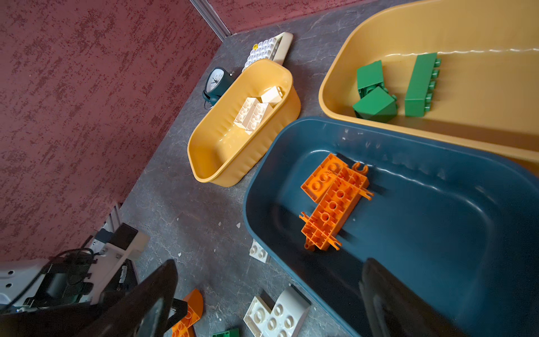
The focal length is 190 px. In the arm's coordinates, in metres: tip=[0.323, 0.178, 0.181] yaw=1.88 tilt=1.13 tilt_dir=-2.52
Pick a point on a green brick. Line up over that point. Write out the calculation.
Green brick: at (422, 86)
Going straight down, the gripper lands at: (346, 286)
Gap right in the picture ≈ 0.133 m
Gap up in the picture ≈ 0.182 m
Picture right, in the arm's axes = (cos(yaw), sin(yaw)) = (cos(1.88), sin(1.88)) = (-0.304, 0.953)
Picture up, in the arm's axes = (-sin(yaw), cos(yaw)) = (-0.953, -0.304)
Move = gap right * picture right + gap up * picture up = 0.133 * (-0.304, 0.953) + 0.182 * (-0.953, -0.304) = (-0.214, 0.071) m
New position = tip + move = (0.323, 0.178) + (-0.214, 0.071) = (0.109, 0.249) m
Length of the move = sqrt((-0.214)^2 + 0.071^2) = 0.225 m
Lined up before the move (within 0.02 m)? 0.225 >= 0.02, so no
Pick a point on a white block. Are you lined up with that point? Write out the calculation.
White block: at (257, 315)
Going straight down, the gripper lands at: (346, 286)
Gap right in the picture ≈ -0.119 m
Gap up in the picture ≈ -0.029 m
Picture right, in the arm's axes = (cos(yaw), sin(yaw)) = (cos(1.88), sin(1.88)) = (-0.304, 0.953)
Picture up, in the arm's axes = (-sin(yaw), cos(yaw)) = (-0.953, -0.304)
Move = gap right * picture right + gap up * picture up = -0.119 * (-0.304, 0.953) + (-0.029) * (-0.953, -0.304) = (0.064, -0.105) m
New position = tip + move = (0.323, 0.178) + (0.064, -0.105) = (0.387, 0.073) m
Length of the move = sqrt(0.064^2 + (-0.105)^2) = 0.123 m
Lined up (within 0.02 m)? 0.123 >= 0.02, so no
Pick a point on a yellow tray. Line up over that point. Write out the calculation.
Yellow tray: at (225, 151)
Going straight down, the gripper lands at: (346, 286)
Gap right in the picture ≈ -0.214 m
Gap up in the picture ≈ 0.251 m
Picture right, in the arm's axes = (cos(yaw), sin(yaw)) = (cos(1.88), sin(1.88)) = (-0.304, 0.953)
Picture up, in the arm's axes = (-sin(yaw), cos(yaw)) = (-0.953, -0.304)
Move = gap right * picture right + gap up * picture up = -0.214 * (-0.304, 0.953) + 0.251 * (-0.953, -0.304) = (-0.174, -0.280) m
New position = tip + move = (0.323, 0.178) + (-0.174, -0.280) = (0.149, -0.102) m
Length of the move = sqrt((-0.174)^2 + (-0.280)^2) = 0.330 m
Lined up before the move (within 0.02 m)? 0.330 >= 0.02, so no
